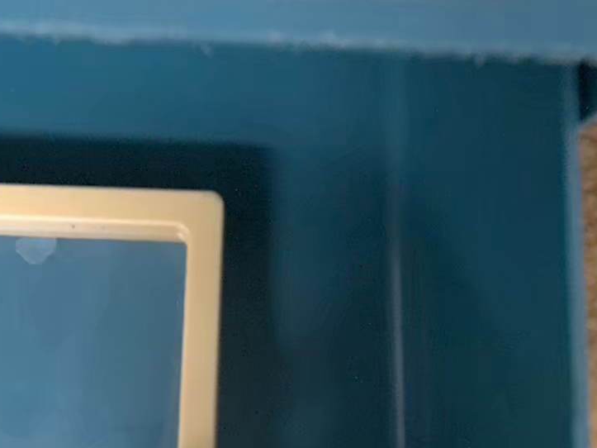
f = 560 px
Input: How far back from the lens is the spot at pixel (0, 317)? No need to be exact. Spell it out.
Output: Four inches.
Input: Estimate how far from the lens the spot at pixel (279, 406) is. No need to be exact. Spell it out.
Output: Five inches.
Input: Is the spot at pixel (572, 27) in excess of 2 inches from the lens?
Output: Yes.
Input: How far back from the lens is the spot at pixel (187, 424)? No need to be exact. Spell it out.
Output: Four inches.
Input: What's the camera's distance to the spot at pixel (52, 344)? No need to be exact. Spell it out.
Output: Four inches.
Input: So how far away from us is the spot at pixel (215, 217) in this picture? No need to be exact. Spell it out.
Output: Four inches.
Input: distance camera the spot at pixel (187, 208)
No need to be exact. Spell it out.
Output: Four inches.
